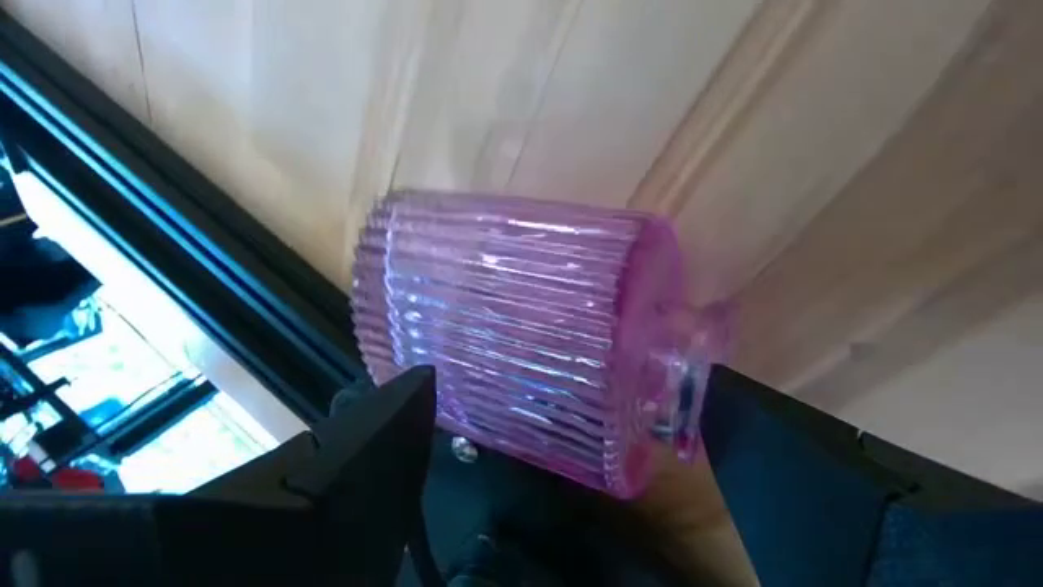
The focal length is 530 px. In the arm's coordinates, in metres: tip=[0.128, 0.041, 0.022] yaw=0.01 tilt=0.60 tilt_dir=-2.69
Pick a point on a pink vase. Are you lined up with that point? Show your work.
Pink vase: at (519, 292)
Spot straight below the gripper: (574, 390)
Gap right in the image ~ -0.015 m
Gap up in the image ~ 0.019 m
Image right, in the arm's axes = (cos(yaw), sin(yaw)) = (cos(0.01), sin(0.01)) = (1.000, 0.010)
Image up, in the arm's axes = (-sin(yaw), cos(yaw)) = (-0.010, 1.000)
Move = gap right * image right + gap up * image up = -0.015 * (1.000, 0.010) + 0.019 * (-0.010, 1.000) = (-0.015, 0.019) m
Goal = tip + move = (0.128, 0.041) + (-0.015, 0.019) = (0.113, 0.060) m
Distance to move = sqrt((-0.015)**2 + 0.019**2) = 0.024 m
Lined up (within 0.02 m)? 0.024 >= 0.02, so no
